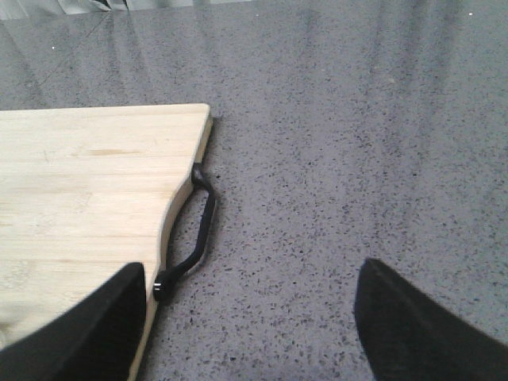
### hmm, the black handle at column 168, row 277... left of my hand or right? Answer in a sentence.
Measured against the claw, the black handle at column 168, row 277 lies left.

### In the approach direction, what's the distance between the fingertips and the black handle at column 168, row 277? No need to be exact. Answer in a sentence.
The remaining forward travel before the fingers are even with the black handle at column 168, row 277 is 0.09m.

